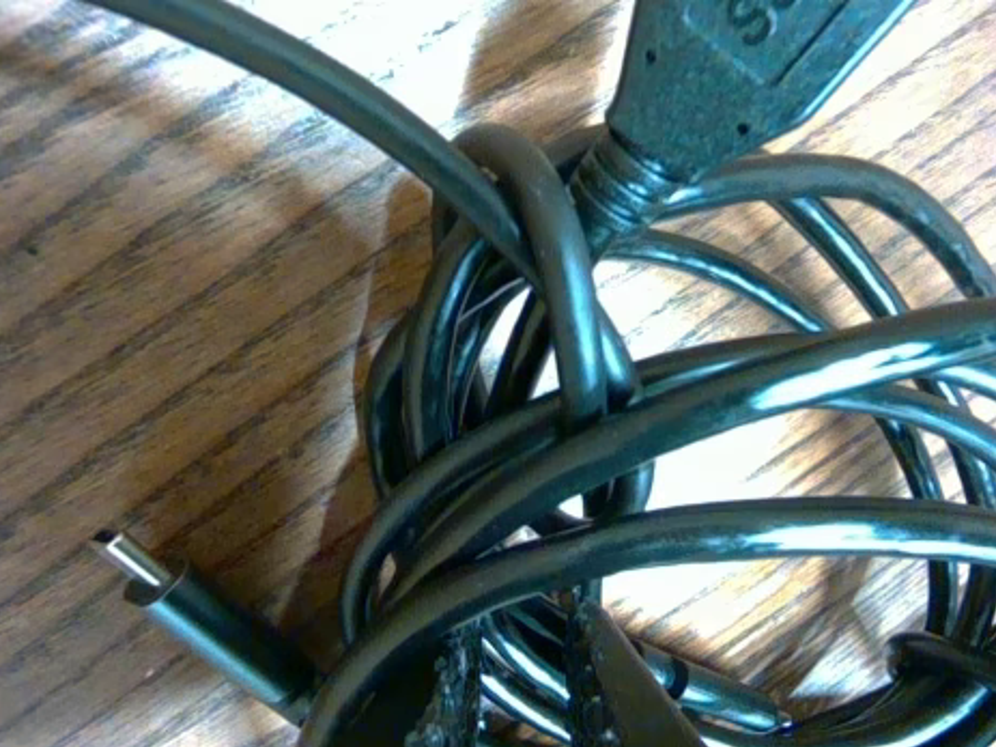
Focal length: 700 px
Prompt: is the small connector at 229,636 more right than the gripper fingers
(A) Yes (B) No
Response: B

